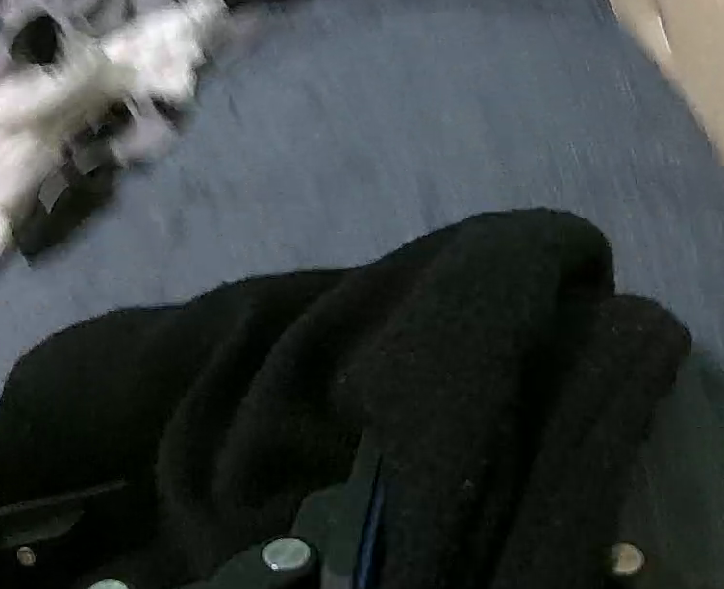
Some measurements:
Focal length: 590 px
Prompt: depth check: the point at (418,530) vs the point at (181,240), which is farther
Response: the point at (181,240)

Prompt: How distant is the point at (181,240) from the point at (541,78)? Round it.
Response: That's roughly 0.32 m.

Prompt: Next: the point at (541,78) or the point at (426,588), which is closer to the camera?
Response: That would be the point at (426,588).

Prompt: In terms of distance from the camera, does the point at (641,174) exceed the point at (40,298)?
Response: nope

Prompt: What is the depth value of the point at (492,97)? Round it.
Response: 0.45 m.

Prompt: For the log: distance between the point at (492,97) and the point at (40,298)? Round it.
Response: About 0.43 m.

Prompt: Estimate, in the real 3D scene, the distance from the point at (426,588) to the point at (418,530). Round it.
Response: ~0.01 m

